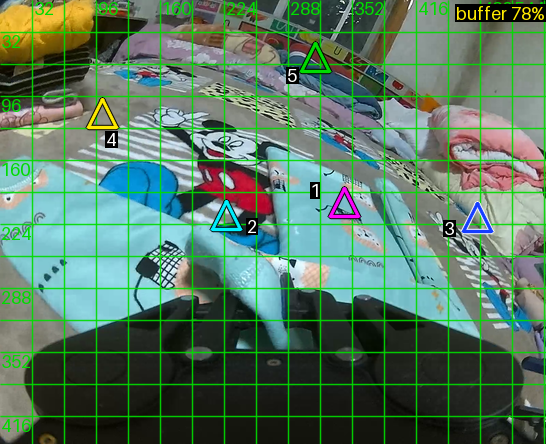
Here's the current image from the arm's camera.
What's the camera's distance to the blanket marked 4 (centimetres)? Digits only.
29.8
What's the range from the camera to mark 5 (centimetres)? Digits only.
132.2
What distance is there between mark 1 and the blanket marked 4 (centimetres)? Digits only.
38.5
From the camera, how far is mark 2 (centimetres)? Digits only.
22.5
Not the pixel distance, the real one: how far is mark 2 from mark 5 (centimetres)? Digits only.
150.7
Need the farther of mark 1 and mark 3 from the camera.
mark 3
